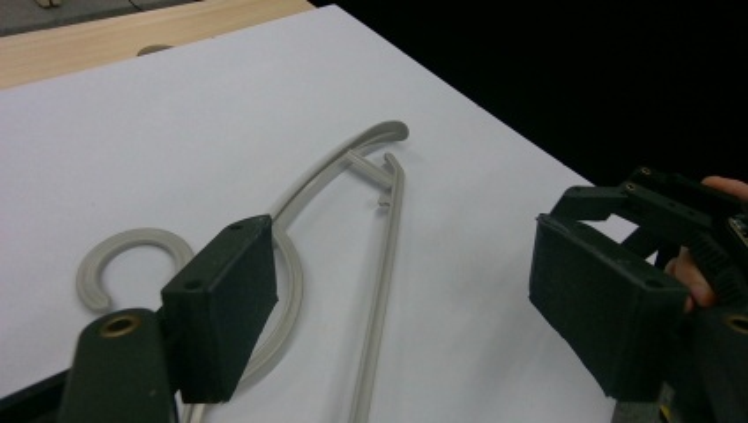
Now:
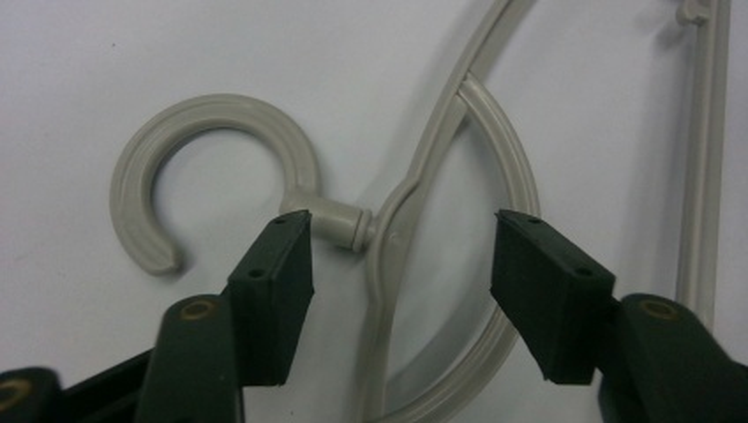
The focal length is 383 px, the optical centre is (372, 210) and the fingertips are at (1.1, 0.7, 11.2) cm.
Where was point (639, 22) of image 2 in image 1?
[368, 203]
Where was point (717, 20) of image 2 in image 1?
[396, 205]
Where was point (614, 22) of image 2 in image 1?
[354, 204]
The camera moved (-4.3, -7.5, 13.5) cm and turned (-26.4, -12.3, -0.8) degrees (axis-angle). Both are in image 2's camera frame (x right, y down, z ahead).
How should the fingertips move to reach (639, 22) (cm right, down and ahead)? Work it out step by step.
Same point in image 1: (368, 203)
Lens distortion: small
Corrected for the turn = (368, 203) rotated by (26.4, 12.3, 0.8) degrees = (459, 8)
Disparity in x = 459 - 639 = -180 px
Pixels from centre = 459 - 372 = 87 px
Depth = (focal length · move right - pixels from centre · move ahead) / disparity = (383 · (-4.3) - 87 · 13.5) / (-180) = (-1646.9 - 1174.5) / (-180) = -2821.4 / (-180) = 15.7 cm
Right of the camera ≈ 11.1 cm
Down from the camera ≈ -7.8 cm
From the fingertips = (right, down, depth) - fingertips = (11.1, -7.8, 15.7) - (1.1, 0.7, 11.2) = (10.0, -8.5, 4.5) cm
Between the fingers? no
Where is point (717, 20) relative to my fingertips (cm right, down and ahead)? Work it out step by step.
Same point in image 1: (396, 205)
Lens distortion: small
Corrected for the turn = (396, 205) rotated by (26.4, 12.3, 0.8) degrees = (493, 10)
Disparity in x = 493 - 717 = -224 px
Pixels from centre = 493 - 372 = 121 px
Depth = (focal length · move right - pixels from centre · move ahead) / disparity = (383 · (-4.3) - 121 · 13.5) / (-224) = (-1646.9 - 1633.5) / (-224) = -3280.4 / (-224) = 14.6 cm
Right of the camera = (x - centre x) · depth / focal length = (717 - 372) · 14.6 / 383 = 13.2 cm
Down from the camera = (y - centre y) · depth / focal length = (20 - 210) · 14.6 / 383 = -7.2 cm
From the fingertips = (right, down, depth) - fingertips = (13.2, -7.2, 14.6) - (1.1, 0.7, 11.2) = (12.1, -7.9, 3.4) cm
Between the fingers? no
